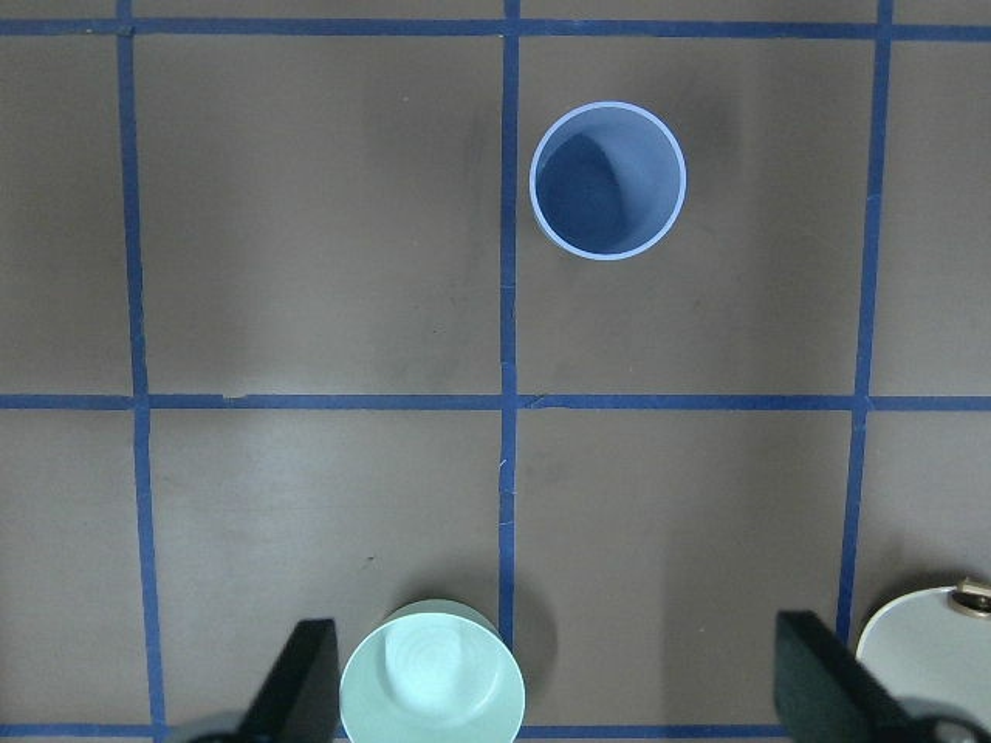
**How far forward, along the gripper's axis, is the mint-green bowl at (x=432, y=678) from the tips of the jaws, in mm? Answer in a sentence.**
In the gripper's forward direction, the gap from the tips to the mint-green bowl at (x=432, y=678) measures 327 mm.

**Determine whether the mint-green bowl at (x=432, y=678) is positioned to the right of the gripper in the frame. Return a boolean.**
False

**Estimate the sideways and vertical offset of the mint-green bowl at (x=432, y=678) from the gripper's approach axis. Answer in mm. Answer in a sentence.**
The alignment correction needed for the mint-green bowl at (x=432, y=678) in the gripper's own frame is 61 mm to the left and 192 mm down.

